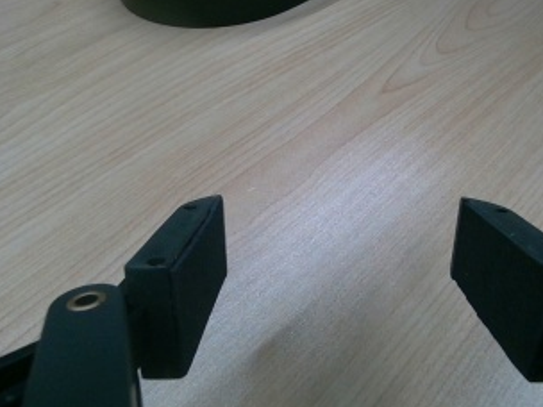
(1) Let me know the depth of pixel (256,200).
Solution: Roughly 15.5 cm.
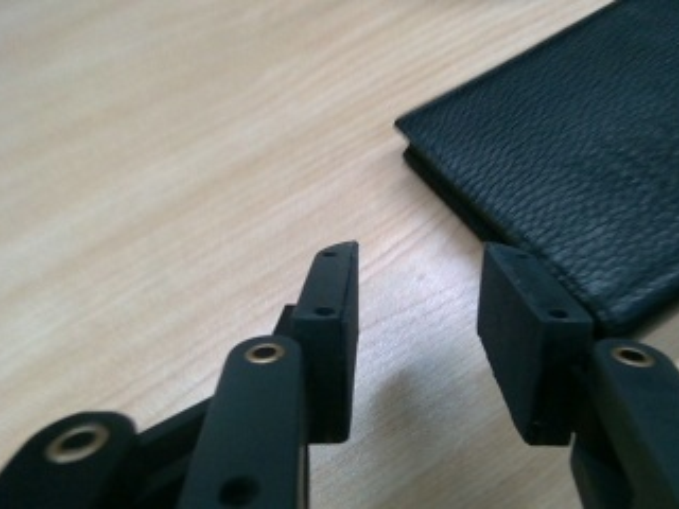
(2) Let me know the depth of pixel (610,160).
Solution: Roughly 13.2 cm.
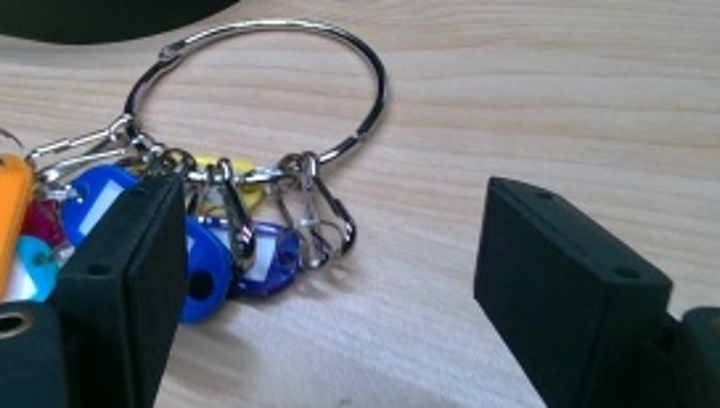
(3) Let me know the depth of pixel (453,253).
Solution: Roughly 15.2 cm.
